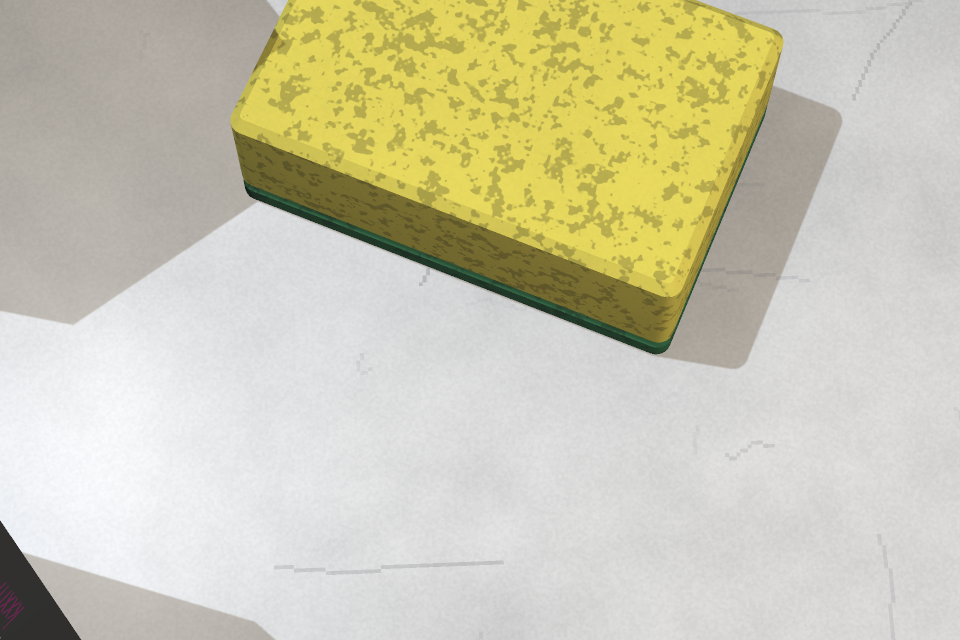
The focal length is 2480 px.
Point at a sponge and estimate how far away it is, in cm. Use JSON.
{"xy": [516, 141], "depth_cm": 46.7}
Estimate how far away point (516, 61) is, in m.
0.473
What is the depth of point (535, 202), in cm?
46.3
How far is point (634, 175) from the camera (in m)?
0.465
